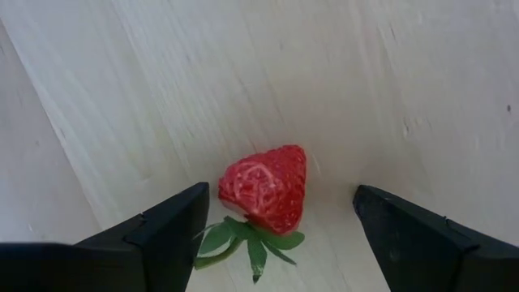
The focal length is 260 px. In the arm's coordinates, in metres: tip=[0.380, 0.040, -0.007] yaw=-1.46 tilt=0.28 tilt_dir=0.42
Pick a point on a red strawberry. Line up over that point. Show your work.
Red strawberry: at (262, 182)
Going straight down, the gripper lands at: (286, 194)
Gap right in the picture ≈ -0.008 m
Gap up in the picture ≈ 0.009 m
Picture right, in the arm's axes = (cos(yaw), sin(yaw)) = (cos(-1.46), sin(-1.46)) = (0.111, -0.994)
Picture up, in the arm's axes = (-sin(yaw), cos(yaw)) = (0.994, 0.111)
Move = gap right * picture right + gap up * picture up = -0.008 * (0.111, -0.994) + 0.009 * (0.994, 0.111) = (0.008, 0.009) m
New position = tip + move = (0.380, 0.040) + (0.008, 0.009) = (0.388, 0.049) m
Length of the move = sqrt(0.008^2 + 0.009^2) = 0.012 m
Already lined up (within 0.02 m)? 0.012 < 0.02, so yes
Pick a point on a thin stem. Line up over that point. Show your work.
Thin stem: at (204, 262)
Going straight down, the gripper lands at: (286, 194)
Gap right in the picture ≈ -0.036 m
Gap up in the picture ≈ -0.031 m
Picture right, in the arm's axes = (cos(yaw), sin(yaw)) = (cos(-1.46), sin(-1.46)) = (0.111, -0.994)
Picture up, in the arm's axes = (-sin(yaw), cos(yaw)) = (0.994, 0.111)
Move = gap right * picture right + gap up * picture up = -0.036 * (0.111, -0.994) + (-0.031) * (0.994, 0.111) = (-0.035, 0.032) m
New position = tip + move = (0.380, 0.040) + (-0.035, 0.032) = (0.345, 0.072) m
Length of the move = sqrt((-0.035)^2 + 0.032^2) = 0.047 m
Already lined up (within 0.02 m)? 0.047 >= 0.02, so no
